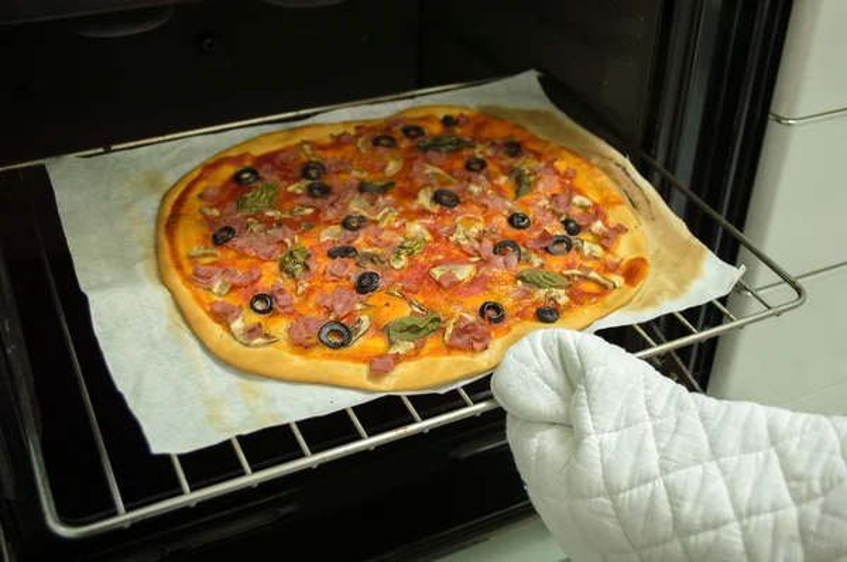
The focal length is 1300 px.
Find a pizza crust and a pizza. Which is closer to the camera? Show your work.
Pizza crust: at (360, 373), depth ≈ 73.7 cm
Pizza: at (395, 246), depth ≈ 83.7 cm
Compare the depths: 73.7 < 83.7
Closer to the camera: pizza crust
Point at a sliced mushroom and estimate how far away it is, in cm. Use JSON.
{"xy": [590, 277], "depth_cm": 80.9}
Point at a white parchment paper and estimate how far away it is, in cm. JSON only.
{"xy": [154, 321], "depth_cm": 76.8}
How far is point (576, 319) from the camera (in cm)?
77.5
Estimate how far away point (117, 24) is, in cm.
83.6
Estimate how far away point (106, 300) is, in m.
0.78
